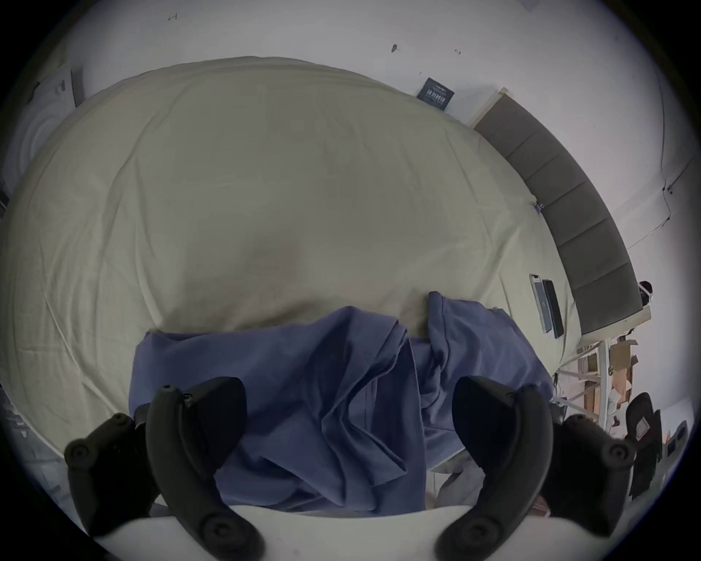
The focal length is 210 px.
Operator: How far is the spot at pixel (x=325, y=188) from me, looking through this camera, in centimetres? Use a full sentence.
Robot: Relative to the camera, the spot at pixel (x=325, y=188) sits at a depth of 22 centimetres.
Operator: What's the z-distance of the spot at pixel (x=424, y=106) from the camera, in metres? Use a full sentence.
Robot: In this image, the depth of the spot at pixel (x=424, y=106) is roughly 0.58 metres.
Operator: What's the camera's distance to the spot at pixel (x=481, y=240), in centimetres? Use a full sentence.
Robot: Relative to the camera, the spot at pixel (x=481, y=240) sits at a depth of 31 centimetres.
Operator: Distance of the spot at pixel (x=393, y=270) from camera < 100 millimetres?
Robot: No
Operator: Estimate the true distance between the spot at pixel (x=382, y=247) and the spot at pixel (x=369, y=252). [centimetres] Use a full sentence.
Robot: The distance of the spot at pixel (x=382, y=247) from the spot at pixel (x=369, y=252) is about 2 centimetres.
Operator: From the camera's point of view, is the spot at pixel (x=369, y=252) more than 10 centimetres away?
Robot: Yes
